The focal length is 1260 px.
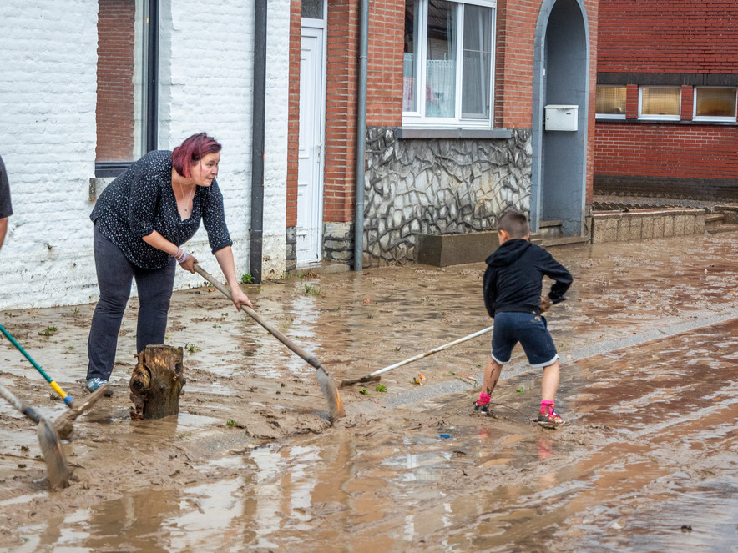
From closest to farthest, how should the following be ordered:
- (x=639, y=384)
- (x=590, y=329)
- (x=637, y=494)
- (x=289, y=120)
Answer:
(x=637, y=494), (x=639, y=384), (x=590, y=329), (x=289, y=120)

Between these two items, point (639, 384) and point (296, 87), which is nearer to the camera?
point (639, 384)

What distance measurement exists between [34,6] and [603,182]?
67.3 feet

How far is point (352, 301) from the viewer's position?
38.6ft

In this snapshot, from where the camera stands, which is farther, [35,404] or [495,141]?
[495,141]

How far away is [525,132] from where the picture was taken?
17.0 metres

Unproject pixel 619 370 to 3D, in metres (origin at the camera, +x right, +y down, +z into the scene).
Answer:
(1.80, 0.68, 9.19)

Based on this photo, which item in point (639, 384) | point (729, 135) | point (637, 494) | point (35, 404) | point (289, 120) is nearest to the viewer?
point (637, 494)

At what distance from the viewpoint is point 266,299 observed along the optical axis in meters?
11.7

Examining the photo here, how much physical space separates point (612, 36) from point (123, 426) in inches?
947

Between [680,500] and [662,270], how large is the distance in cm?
1005

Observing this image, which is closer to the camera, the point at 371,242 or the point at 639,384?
the point at 639,384

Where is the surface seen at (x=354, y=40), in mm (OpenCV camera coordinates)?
(-161, -2593, 13843)

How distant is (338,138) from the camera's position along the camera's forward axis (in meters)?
13.9

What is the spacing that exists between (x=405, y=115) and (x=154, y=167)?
839 cm

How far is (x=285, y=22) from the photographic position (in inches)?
502

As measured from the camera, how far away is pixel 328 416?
23.8 ft

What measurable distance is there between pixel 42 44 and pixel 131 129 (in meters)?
1.44

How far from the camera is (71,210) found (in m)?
10.7

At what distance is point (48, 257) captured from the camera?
1053 cm

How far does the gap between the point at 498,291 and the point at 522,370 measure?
1.75 m

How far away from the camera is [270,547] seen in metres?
4.97

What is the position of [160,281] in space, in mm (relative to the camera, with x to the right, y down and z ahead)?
(-1208, 29, 7290)
